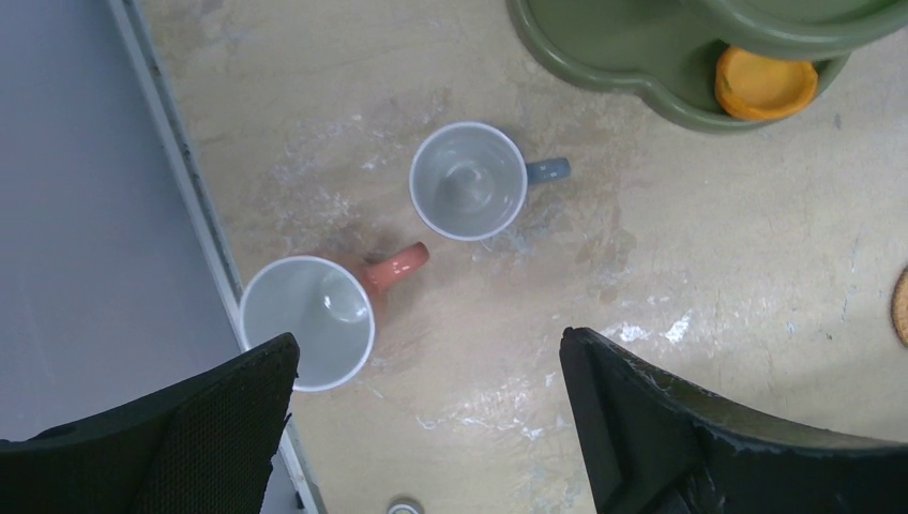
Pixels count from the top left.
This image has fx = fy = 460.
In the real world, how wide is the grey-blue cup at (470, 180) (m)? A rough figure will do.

Just about 0.07 meters.

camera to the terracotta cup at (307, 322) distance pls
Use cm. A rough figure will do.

Depth: 34 centimeters.

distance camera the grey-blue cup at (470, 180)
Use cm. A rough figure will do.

I'd say 34 centimeters.

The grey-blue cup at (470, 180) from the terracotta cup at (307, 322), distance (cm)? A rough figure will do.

About 16 centimeters, straight-line.

